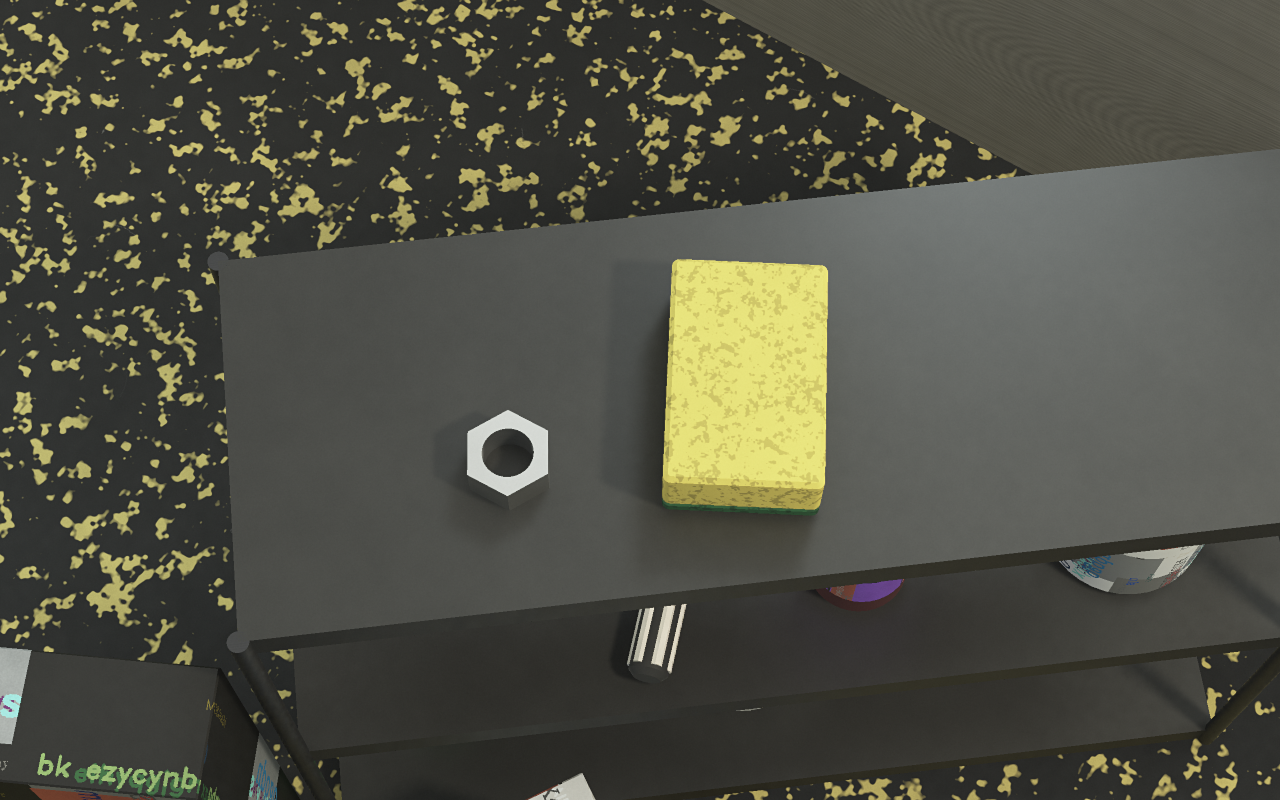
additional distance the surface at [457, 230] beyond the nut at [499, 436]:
1.5 feet.
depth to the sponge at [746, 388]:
2.9 feet.
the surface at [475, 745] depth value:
4.0 feet.
